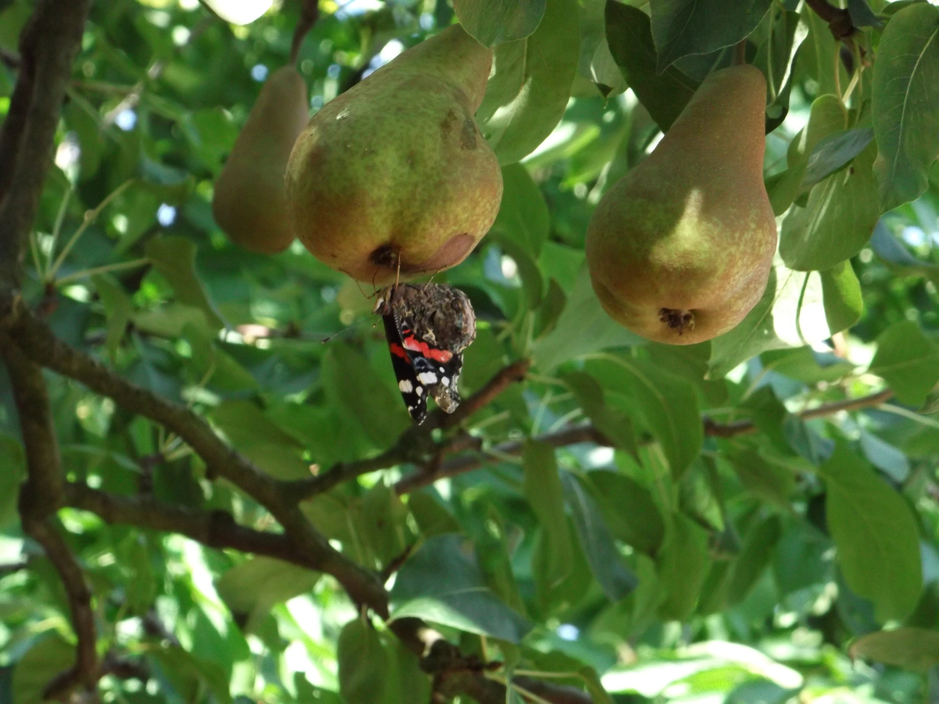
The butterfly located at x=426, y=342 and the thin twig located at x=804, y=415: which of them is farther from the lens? The thin twig
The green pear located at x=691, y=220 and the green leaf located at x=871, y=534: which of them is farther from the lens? The green leaf
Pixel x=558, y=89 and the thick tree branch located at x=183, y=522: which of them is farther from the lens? The thick tree branch located at x=183, y=522
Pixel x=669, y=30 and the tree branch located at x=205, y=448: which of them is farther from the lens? The tree branch located at x=205, y=448
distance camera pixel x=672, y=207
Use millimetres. 418 mm
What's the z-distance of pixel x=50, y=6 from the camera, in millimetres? 618 mm
